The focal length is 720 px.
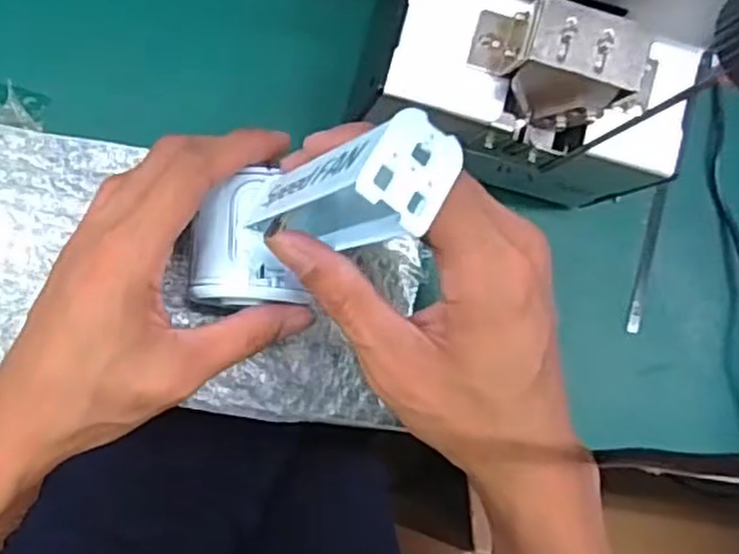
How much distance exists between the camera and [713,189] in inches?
16.33

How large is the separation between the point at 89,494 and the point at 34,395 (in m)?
0.223

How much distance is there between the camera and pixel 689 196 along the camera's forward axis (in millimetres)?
410

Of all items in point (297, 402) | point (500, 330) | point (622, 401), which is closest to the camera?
point (500, 330)

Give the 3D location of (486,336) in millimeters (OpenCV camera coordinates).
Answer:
(36, 20, 255)

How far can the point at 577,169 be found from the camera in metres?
0.351

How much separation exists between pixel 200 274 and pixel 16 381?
89 millimetres

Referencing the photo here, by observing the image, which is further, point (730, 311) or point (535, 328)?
point (730, 311)

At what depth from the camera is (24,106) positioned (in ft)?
1.086

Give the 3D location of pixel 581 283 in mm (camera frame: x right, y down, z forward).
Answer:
(102, 3, 399)

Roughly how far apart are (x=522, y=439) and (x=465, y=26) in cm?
16.3

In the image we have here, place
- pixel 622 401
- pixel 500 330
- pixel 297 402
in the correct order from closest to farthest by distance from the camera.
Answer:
pixel 500 330
pixel 297 402
pixel 622 401

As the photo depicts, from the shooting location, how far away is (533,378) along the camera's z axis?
0.877 ft

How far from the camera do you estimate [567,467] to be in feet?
0.987

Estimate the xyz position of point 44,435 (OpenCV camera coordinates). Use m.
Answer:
(-0.128, 0.063, 0.265)

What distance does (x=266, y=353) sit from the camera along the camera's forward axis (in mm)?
346

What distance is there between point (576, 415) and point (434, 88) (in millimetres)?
190

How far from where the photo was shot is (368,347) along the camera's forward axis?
265 mm

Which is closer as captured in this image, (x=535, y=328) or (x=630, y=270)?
(x=535, y=328)

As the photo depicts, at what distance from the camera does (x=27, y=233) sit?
32.3cm

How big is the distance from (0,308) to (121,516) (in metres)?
0.189

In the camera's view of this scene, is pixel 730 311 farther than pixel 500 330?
Yes

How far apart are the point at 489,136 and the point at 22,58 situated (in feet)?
0.752
